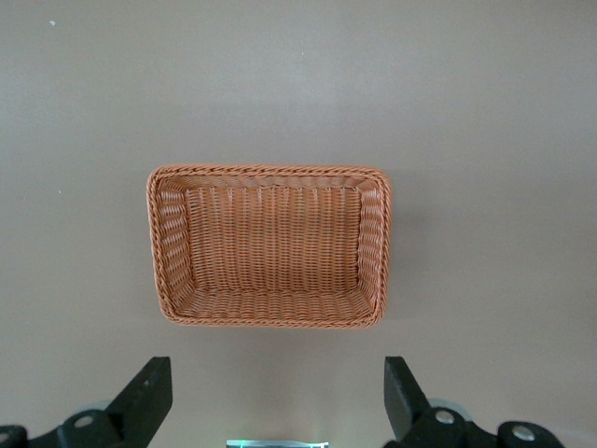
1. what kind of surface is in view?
plain smooth grey surface
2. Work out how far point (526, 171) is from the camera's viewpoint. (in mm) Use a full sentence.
Point (526, 171) lies at roughly 542 mm from the camera.
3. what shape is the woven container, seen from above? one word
Rectangular
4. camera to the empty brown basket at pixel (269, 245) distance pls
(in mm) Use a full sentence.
The empty brown basket at pixel (269, 245) lies at roughly 577 mm from the camera.
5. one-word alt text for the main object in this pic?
Basket
